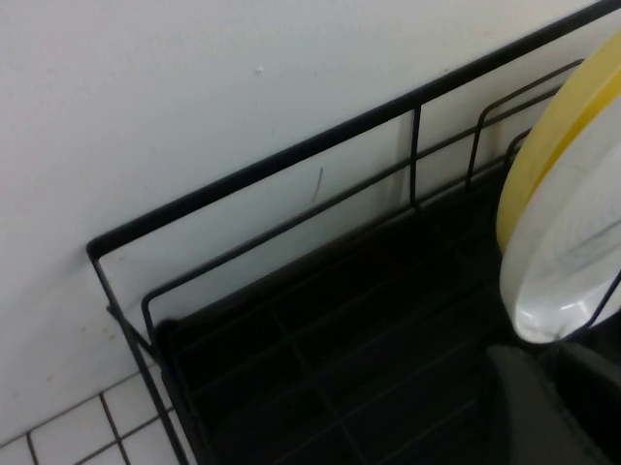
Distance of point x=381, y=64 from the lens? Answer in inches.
12 inches.
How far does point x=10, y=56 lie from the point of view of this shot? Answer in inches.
9 inches.
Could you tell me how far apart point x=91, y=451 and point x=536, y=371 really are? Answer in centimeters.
36 centimeters.
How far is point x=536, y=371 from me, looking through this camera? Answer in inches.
4 inches.
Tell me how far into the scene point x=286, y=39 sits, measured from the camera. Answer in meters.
0.27 meters.
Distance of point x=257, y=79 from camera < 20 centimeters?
Nope.
